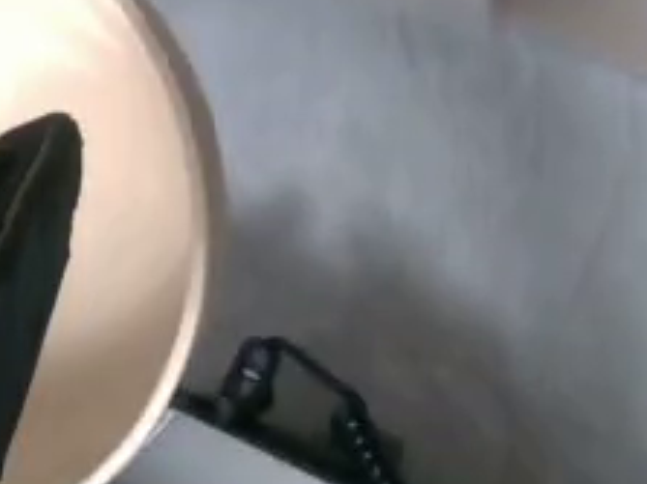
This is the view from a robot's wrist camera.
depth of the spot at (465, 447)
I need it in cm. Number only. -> 75.0
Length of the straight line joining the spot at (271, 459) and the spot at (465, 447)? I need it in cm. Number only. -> 20.5
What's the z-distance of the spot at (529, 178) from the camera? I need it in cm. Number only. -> 74.7
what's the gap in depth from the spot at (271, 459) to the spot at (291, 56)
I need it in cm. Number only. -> 18.5
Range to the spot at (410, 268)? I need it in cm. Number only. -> 76.6
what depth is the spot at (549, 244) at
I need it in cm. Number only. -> 74.2
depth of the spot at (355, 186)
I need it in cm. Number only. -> 77.9
